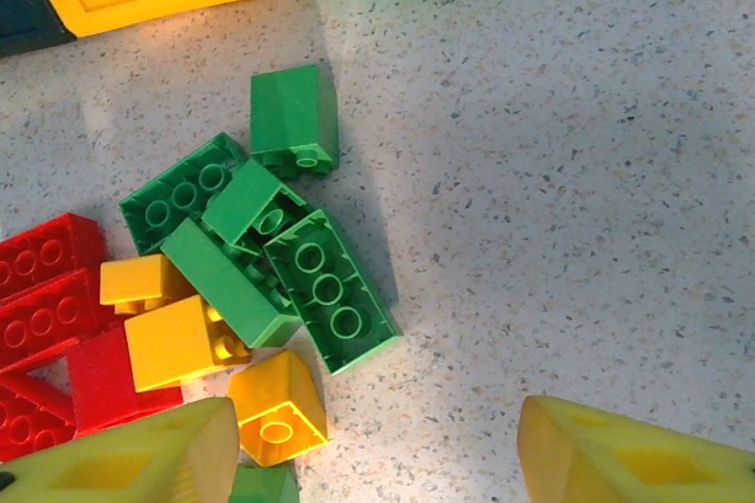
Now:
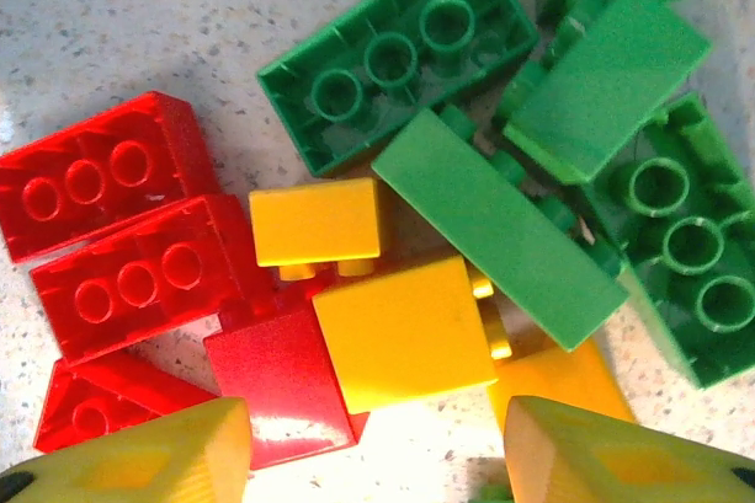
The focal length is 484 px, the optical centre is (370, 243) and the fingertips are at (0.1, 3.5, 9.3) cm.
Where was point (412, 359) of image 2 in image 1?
[170, 355]
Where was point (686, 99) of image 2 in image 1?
[318, 211]
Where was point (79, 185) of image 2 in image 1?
[22, 264]
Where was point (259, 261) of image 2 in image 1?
[101, 301]
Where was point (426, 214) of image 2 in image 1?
[182, 272]
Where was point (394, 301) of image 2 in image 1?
[164, 321]
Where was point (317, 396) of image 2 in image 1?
[121, 382]
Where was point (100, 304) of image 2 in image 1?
[18, 335]
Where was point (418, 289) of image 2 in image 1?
[176, 313]
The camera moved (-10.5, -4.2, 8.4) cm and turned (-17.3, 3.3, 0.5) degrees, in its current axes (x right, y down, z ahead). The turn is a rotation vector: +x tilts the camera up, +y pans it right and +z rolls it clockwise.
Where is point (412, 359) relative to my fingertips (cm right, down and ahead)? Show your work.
In image 1: (170, 355)
Lens distortion: small
Without the rotation = (170, 355) rotated by (17.3, -3.3, -0.5) degrees = (142, 210)
Parallax in x = 142 - 412 = -270 px
Pixels from centre = 142 - 370 = -228 px
Depth = (focal length * move right - pixels from centre * move ahead) / parallax = (484 * (-10.5) - (-228) * 8.4) / (-270) = (-5082 - (-1915.2)) / (-270) = -3166.8 / (-270) = 11.7 cm
Right of the camera = (x - centre x) * depth / focal length = (412 - 370) * 11.7 / 484 = 1.0 cm
Down from the camera = (y - centre y) * depth / focal length = (359 - 243) * 11.7 / 484 = 2.8 cm
Offset = (right, down, depth) - fingertips = (1.0, 2.8, 11.7) - (0.1, 3.5, 9.3) = (0.9, -0.7, 2.4) cm
Would the fingertips close on that exact spot? no
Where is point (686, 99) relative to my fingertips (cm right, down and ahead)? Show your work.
In image 1: (318, 211)
Lens distortion: small
Without the rotation = (318, 211) rotated by (17.3, -3.3, -0.5) degrees = (284, 56)
Parallax in x = 284 - 686 = -402 px
Pixels from centre = 284 - 370 = -86 px
Depth = (focal length * move right - pixels from centre * move ahead) / parallax = (484 * (-10.5) - (-86) * 8.4) / (-402) = (-5082 - (-722.4)) / (-402) = -4359.6 / (-402) = 10.8 cm
Right of the camera: about 7.2 cm
Down from the camera: about -3.3 cm
Offset = (right, down, depth) - fingertips = (7.2, -3.3, 10.8) - (0.1, 3.5, 9.3) = (7.1, -6.8, 1.5) cm
Would the fingertips close on that exact spot? no
